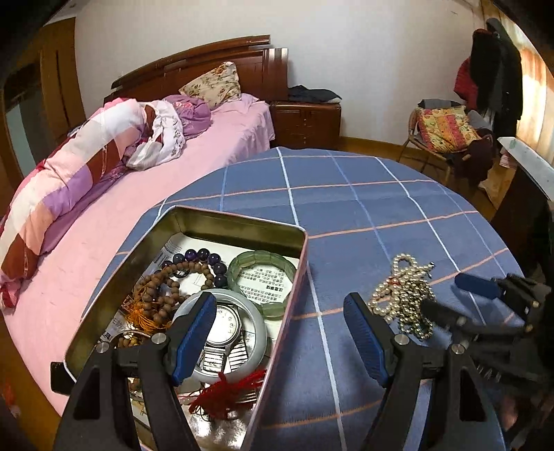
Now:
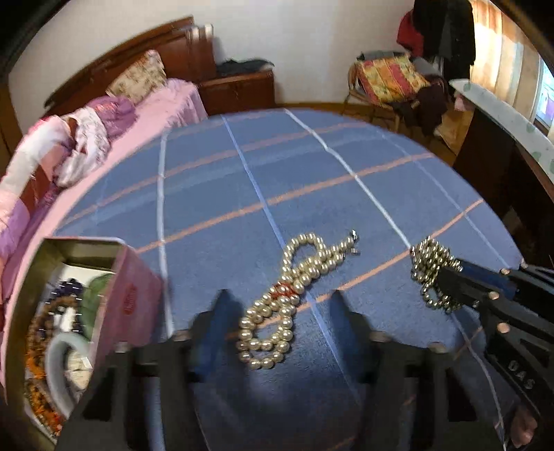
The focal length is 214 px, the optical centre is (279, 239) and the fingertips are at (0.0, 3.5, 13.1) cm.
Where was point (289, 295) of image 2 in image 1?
[398, 284]
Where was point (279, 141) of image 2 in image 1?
[376, 182]
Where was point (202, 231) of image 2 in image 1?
[333, 236]
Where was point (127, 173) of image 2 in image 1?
[248, 175]
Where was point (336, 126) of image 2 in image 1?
[414, 179]
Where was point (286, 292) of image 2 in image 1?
[396, 282]
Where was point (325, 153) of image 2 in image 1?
[408, 199]
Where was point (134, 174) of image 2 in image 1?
[259, 179]
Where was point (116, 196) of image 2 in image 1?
[243, 192]
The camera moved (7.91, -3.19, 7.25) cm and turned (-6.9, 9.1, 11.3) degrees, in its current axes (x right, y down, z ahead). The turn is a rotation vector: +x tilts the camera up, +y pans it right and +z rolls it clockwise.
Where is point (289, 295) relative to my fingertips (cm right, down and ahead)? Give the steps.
Match in image 1: (398, 284)
Lens distortion: too large to triangulate
Depth by eye: about 12.5 cm
Right of the camera = (x - centre x) * depth / focal length = (289 - 279) * 12.5 / 214 = 0.6 cm
Down from the camera = (y - centre y) * depth / focal length = (295 - 239) * 12.5 / 214 = 3.3 cm
Offset = (right, down, depth) - fingertips = (0.6, 3.3, 12.5) - (0.0, 3.5, 13.1) = (0.6, -0.2, -0.6) cm
Between the fingers? yes
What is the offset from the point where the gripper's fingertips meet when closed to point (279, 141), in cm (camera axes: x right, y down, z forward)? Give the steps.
Match in image 1: (376, 182)
Lens distortion: too large to triangulate
Depth by eye: about 22.9 cm
Right of the camera: about 0.1 cm
Down from the camera: about -11.4 cm
Offset = (right, down, depth) - fingertips = (0.1, -11.4, 22.9) - (0.0, 3.5, 13.1) = (0.1, -14.9, 9.8) cm
Between the fingers? no
